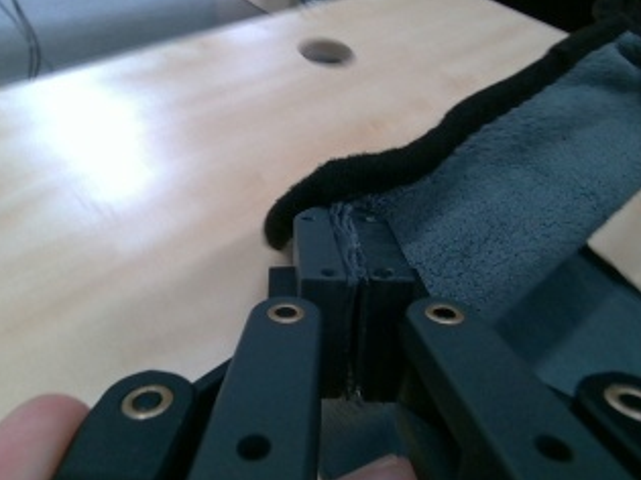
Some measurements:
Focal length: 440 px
| the spot at (348, 149) depth | 31 centimetres |
| range to the dark towel at (534, 186) | 17 centimetres |
| nearest to cam (the spot at (198, 314)|the spot at (471, 51)) | the spot at (198, 314) |
| d(the dark towel at (534, 186), the spot at (471, 51)) | 32 centimetres |
| further back: the spot at (479, 70) or the spot at (499, 139) | the spot at (479, 70) |
| the spot at (348, 149) distance from the spot at (479, 70) | 18 centimetres |
| lens-to-spot at (60, 108) distance | 30 centimetres |
| the spot at (143, 33) distance from lens | 142 centimetres |
